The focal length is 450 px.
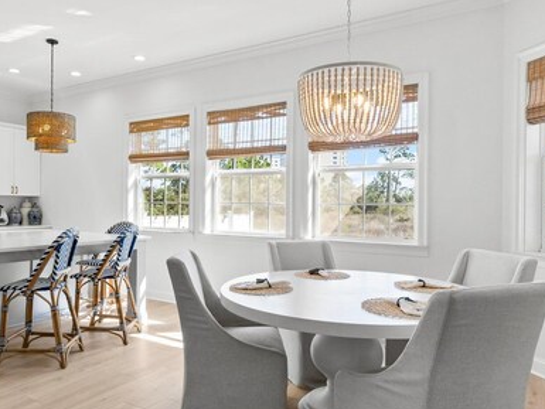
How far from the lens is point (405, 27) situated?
396 centimetres

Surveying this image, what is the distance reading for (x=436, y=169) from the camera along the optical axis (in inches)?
151

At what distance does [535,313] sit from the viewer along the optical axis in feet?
5.13

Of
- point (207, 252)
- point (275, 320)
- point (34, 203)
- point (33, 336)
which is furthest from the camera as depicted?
point (34, 203)

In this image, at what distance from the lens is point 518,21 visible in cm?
349

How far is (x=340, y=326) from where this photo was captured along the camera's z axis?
1745 millimetres

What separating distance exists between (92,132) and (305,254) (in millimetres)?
3798

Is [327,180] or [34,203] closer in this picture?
[327,180]

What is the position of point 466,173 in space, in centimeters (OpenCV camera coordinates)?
(150, -24, 371)

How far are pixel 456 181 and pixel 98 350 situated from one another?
3.13m

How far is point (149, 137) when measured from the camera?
538cm

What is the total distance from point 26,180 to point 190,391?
204 inches

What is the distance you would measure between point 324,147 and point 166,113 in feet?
6.72

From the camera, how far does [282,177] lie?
461 centimetres

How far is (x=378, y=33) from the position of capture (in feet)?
13.4

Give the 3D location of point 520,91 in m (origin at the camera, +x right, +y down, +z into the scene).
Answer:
(1.78, -0.82, 3.48)

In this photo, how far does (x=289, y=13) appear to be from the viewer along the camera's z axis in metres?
3.85

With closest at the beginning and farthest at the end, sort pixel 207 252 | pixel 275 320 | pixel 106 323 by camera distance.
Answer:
pixel 275 320 < pixel 106 323 < pixel 207 252

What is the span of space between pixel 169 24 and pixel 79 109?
2587 mm

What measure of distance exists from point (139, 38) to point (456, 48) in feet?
9.33

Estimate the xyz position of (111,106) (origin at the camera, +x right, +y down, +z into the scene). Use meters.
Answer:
(-2.10, -1.27, 5.64)

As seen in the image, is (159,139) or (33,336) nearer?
(33,336)

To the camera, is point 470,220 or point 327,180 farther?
point 327,180
